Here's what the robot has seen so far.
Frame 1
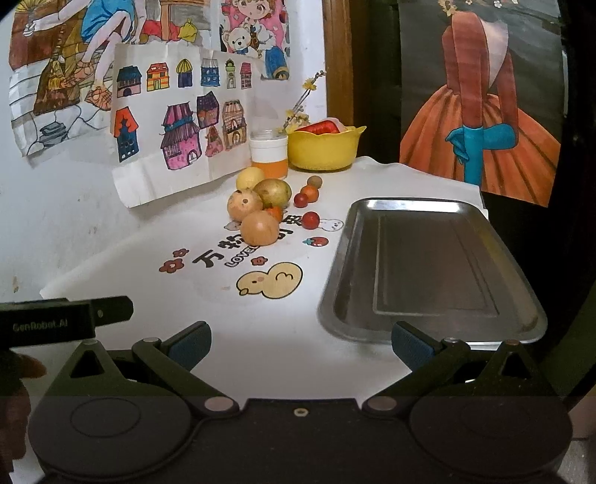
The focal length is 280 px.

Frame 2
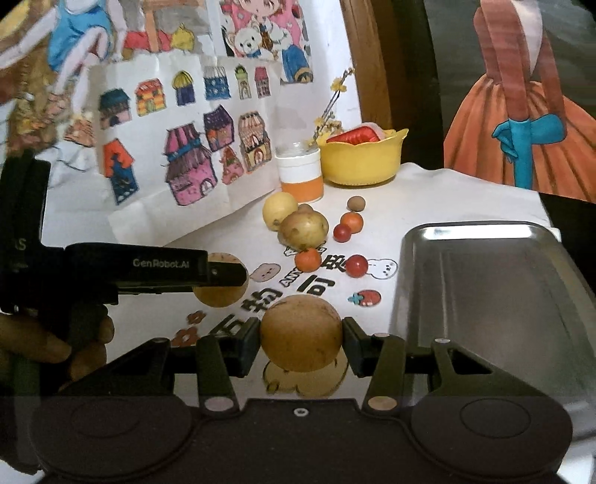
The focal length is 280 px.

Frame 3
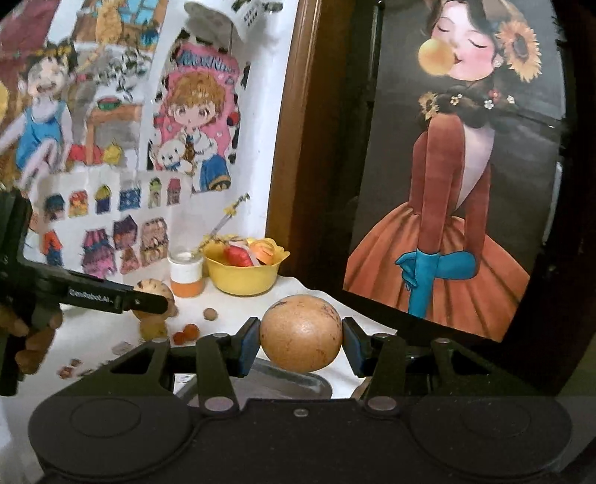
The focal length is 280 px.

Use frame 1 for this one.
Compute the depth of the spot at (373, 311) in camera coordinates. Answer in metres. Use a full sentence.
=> The spot at (373, 311) sits 0.233 m from the camera.
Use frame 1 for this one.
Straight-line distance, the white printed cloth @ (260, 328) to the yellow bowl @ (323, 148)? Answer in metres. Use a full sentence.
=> The actual distance between the white printed cloth @ (260, 328) and the yellow bowl @ (323, 148) is close to 0.464 m.
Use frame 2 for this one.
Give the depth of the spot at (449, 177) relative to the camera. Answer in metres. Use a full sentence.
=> The distance from the camera to the spot at (449, 177) comes out to 0.532 m.
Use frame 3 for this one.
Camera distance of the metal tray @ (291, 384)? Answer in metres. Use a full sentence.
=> The photo places the metal tray @ (291, 384) at a depth of 0.418 m.
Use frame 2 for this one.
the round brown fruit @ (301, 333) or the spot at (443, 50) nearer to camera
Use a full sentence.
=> In the comparison between the round brown fruit @ (301, 333) and the spot at (443, 50), the closer to the camera is the round brown fruit @ (301, 333).
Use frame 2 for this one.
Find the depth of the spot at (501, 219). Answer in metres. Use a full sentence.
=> Seen from the camera, the spot at (501, 219) lies at a depth of 0.348 m.
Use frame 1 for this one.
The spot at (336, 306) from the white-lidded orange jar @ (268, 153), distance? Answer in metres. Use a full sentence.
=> The real-world distance between the spot at (336, 306) and the white-lidded orange jar @ (268, 153) is approximately 0.413 m.
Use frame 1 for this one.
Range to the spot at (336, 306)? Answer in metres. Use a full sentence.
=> From the look of it, the spot at (336, 306) is 0.238 m from the camera.
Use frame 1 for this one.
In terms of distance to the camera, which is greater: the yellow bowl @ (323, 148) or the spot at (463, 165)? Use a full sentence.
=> Depth comparison of the yellow bowl @ (323, 148) and the spot at (463, 165): the farther is the spot at (463, 165).
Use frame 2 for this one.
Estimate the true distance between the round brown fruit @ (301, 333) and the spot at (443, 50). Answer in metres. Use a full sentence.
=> The distance separating the round brown fruit @ (301, 333) and the spot at (443, 50) is roughly 0.873 m.
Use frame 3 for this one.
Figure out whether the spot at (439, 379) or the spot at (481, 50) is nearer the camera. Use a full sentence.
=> Weighing the spot at (481, 50) against the spot at (439, 379) for camera distance, the nearer is the spot at (439, 379).
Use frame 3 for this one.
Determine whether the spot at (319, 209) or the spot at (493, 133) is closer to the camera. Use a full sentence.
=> Comparing the spot at (319, 209) with the spot at (493, 133), the nearer to the camera is the spot at (493, 133).
